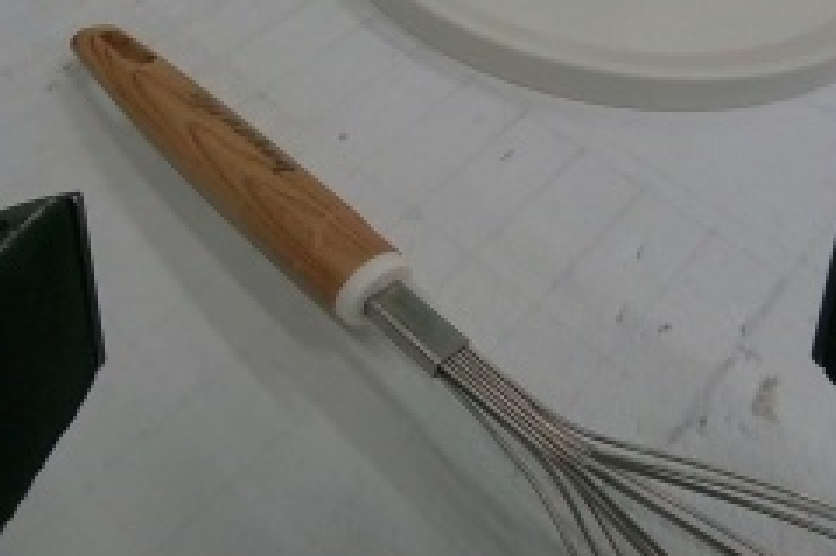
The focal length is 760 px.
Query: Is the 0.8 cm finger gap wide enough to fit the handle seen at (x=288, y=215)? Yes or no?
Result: no
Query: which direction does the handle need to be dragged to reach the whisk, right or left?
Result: right
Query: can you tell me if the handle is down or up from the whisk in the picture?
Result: up
